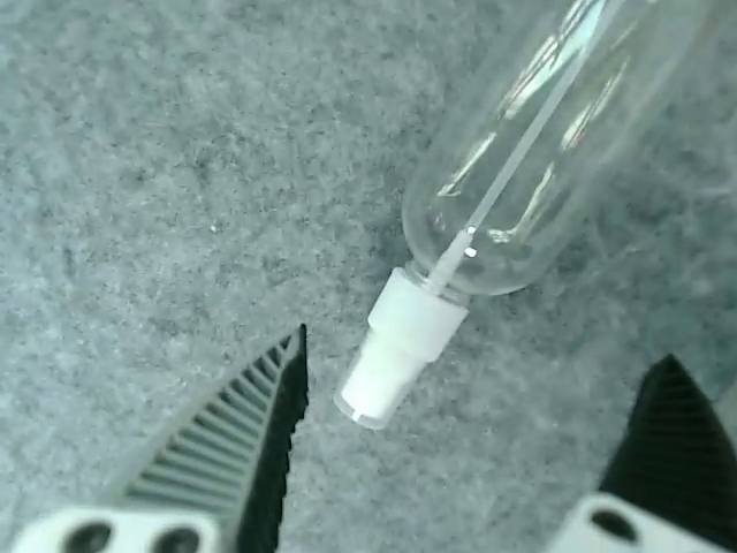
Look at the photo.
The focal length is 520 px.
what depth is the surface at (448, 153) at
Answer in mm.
It's roughly 166 mm from the lens.
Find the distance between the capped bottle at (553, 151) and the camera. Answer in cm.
Its depth is about 16.2 cm.
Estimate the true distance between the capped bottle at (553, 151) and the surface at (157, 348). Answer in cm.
Best guess: 15.1 cm.
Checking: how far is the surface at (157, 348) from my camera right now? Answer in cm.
It's roughly 18.9 cm from the lens.
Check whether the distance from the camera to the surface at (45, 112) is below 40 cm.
Yep
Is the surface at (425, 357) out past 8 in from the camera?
Nope
